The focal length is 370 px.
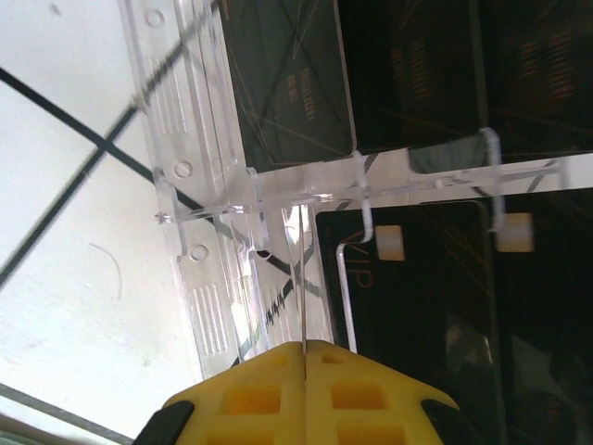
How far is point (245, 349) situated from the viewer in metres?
0.171

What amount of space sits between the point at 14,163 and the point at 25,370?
80 mm

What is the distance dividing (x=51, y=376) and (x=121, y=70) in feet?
0.414

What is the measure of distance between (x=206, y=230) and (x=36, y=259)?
66mm

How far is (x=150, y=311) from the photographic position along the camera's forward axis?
15.6 cm

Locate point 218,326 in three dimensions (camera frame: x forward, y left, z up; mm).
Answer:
(166, 35, -46)

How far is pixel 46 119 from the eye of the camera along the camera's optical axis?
139mm

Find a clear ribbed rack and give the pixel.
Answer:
(203, 204)

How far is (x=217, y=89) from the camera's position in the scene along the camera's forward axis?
6.21 inches

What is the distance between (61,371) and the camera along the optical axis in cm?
14.7

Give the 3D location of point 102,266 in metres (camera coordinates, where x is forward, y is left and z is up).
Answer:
(0.149, 0.079, -0.016)

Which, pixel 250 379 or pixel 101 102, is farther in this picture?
pixel 101 102

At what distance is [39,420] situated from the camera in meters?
0.145

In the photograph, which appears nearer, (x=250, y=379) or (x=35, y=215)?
(x=250, y=379)

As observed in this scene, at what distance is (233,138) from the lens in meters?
0.161

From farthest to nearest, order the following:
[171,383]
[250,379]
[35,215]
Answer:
[171,383] > [35,215] > [250,379]

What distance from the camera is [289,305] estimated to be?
17.6cm

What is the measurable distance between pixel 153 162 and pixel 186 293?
0.189ft
